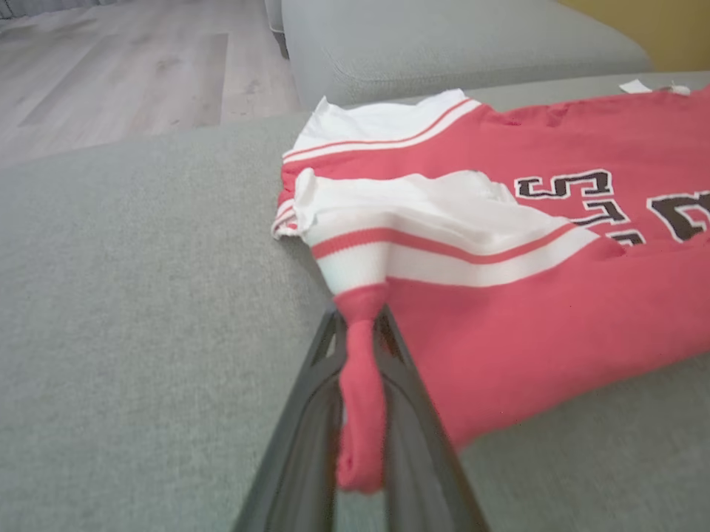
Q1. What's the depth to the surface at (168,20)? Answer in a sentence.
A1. The surface at (168,20) is at a depth of 87.2 inches.

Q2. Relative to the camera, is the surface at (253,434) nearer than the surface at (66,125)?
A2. Yes

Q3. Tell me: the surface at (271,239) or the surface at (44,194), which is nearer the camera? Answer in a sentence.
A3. Of the two, the surface at (271,239) and the surface at (44,194), the one nearest the camera is the surface at (271,239).

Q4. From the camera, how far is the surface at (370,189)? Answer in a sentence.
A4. The range from the camera to the surface at (370,189) is 8.1 inches.

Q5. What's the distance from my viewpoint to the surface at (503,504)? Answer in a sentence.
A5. The distance from the camera to the surface at (503,504) is 4.7 inches.

